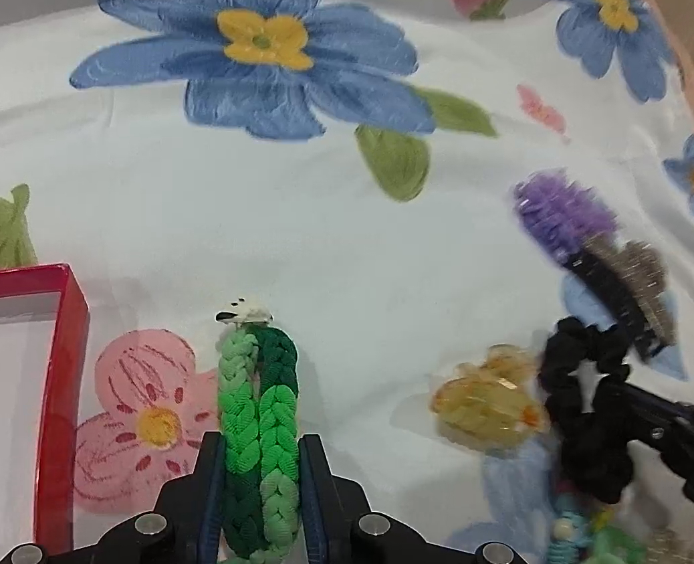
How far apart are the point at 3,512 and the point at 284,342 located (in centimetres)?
12.0

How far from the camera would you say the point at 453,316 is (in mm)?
188

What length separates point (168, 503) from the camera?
76 millimetres

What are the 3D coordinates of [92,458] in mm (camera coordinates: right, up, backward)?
(-84, -59, -110)

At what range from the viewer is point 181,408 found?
0.429 ft

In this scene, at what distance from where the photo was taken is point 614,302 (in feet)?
0.78

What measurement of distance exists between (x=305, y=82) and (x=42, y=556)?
0.30 m

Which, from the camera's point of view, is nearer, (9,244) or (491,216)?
(9,244)

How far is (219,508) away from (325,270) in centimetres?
11.3

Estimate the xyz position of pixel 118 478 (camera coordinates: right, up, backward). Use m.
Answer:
(-0.074, -0.064, -0.109)

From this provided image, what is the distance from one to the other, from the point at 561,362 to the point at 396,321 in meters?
0.08

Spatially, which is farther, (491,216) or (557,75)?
(557,75)

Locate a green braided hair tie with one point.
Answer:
[260, 429]

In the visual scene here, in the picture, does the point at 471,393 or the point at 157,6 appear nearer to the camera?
the point at 471,393

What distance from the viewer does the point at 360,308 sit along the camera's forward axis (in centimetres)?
17.5

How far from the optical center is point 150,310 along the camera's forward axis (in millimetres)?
149

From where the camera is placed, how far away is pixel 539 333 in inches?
7.91

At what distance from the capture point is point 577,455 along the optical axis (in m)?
0.14
